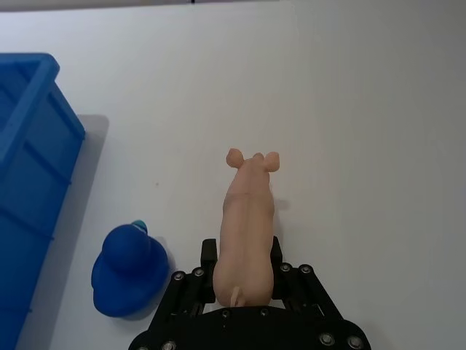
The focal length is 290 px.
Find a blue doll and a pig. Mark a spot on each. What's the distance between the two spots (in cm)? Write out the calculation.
Blue doll: at (132, 272), depth ≈ 16.1 cm
Pig: at (247, 219), depth ≈ 15.3 cm
Difference in the image plane ≈ 7.1 cm
Depth difference = 16.1 - 15.3 = 0.8 cm
Total distance = √(difference in the image plane² + depth difference²) = √(7.1² + 0.8²) = 7.1 cm
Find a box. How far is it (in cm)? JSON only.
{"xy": [29, 146], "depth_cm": 18.5}
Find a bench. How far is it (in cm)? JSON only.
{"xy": [364, 109], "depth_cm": 27.2}
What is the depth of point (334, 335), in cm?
10.2
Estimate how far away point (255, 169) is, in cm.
17.1
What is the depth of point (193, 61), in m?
0.320
